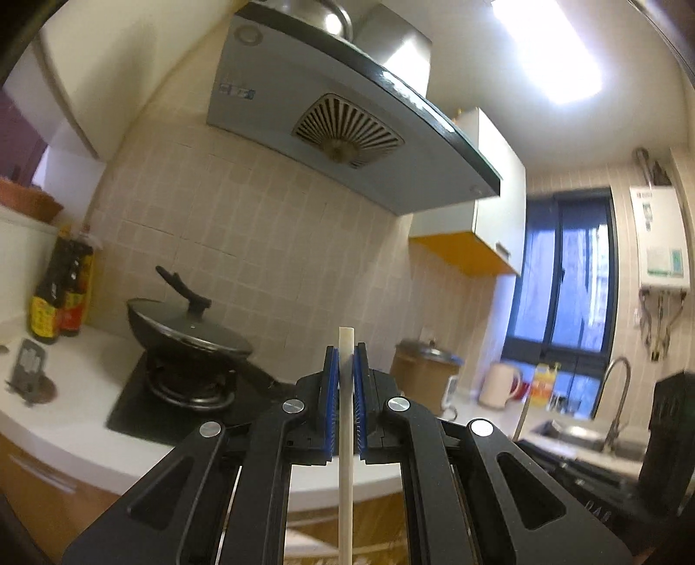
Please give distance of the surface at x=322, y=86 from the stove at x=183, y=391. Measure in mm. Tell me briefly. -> Just about 777 mm.
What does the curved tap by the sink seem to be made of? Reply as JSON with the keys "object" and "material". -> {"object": "tap", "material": "metal"}
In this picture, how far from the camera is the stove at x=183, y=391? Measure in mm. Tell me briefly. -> I'd say 450 mm.
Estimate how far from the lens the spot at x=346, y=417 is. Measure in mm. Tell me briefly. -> About 118 mm.
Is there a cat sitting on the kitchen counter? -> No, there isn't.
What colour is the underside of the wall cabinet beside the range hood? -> The underside of the cabinet is yellow-orange.
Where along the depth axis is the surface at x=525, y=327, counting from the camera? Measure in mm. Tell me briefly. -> Estimated at 1398 mm.
